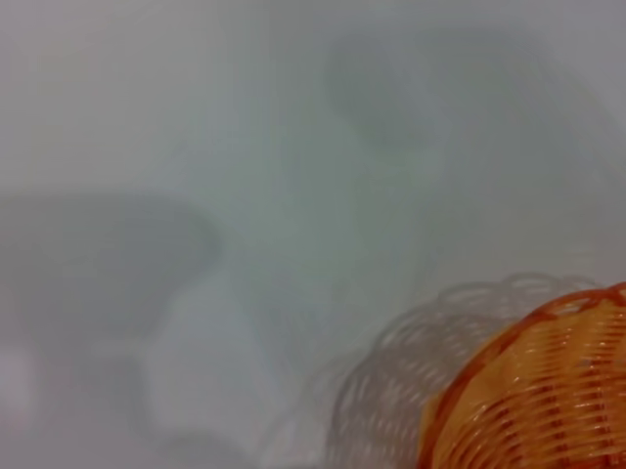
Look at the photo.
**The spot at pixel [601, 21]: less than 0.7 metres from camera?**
Yes

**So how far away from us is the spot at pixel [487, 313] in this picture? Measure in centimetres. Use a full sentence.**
In camera coordinates, the spot at pixel [487, 313] has a depth of 24.8 centimetres.

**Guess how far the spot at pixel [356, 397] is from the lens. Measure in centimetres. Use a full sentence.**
Looking through the camera, the spot at pixel [356, 397] is about 22.2 centimetres away.

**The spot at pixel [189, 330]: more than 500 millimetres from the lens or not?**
No

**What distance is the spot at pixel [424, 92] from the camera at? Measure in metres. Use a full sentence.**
In camera coordinates, the spot at pixel [424, 92] has a depth of 0.267 metres.

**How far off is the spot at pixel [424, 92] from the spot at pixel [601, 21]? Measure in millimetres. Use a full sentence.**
From the spot at pixel [601, 21] to the spot at pixel [424, 92] it is 121 millimetres.

